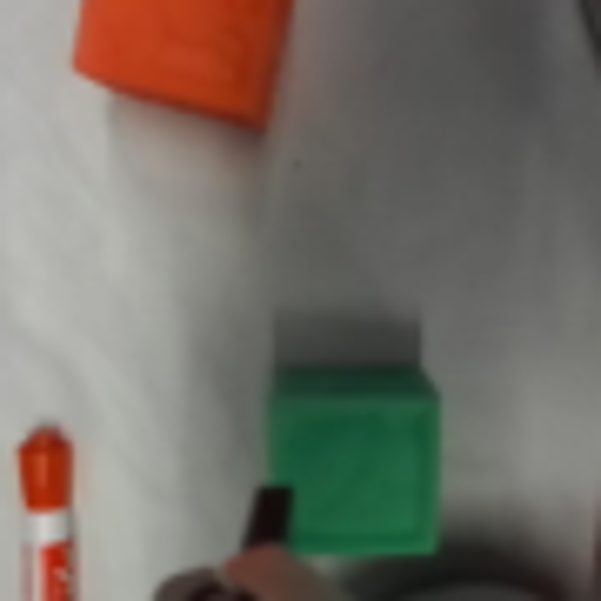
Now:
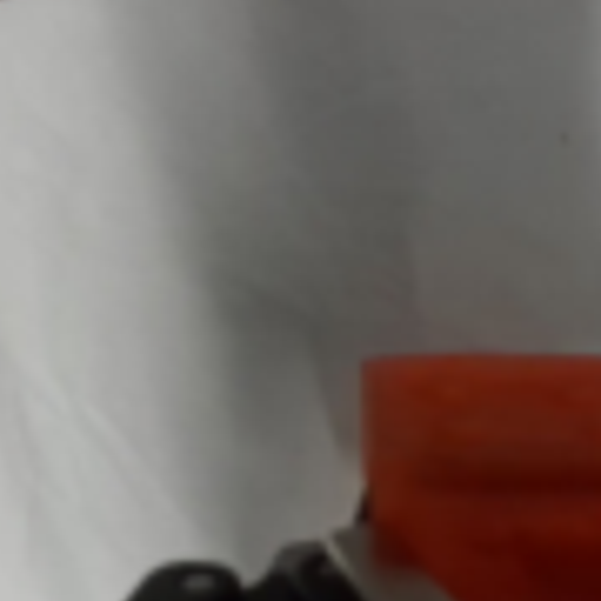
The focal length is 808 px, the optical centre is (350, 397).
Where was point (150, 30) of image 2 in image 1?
out of view
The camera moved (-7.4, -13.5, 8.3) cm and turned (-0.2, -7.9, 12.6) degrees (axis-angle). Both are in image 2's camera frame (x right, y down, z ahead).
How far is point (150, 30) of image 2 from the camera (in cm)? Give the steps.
In image 1: out of view, so can't triangulate
Estimated depth ≈ 19.1 cm
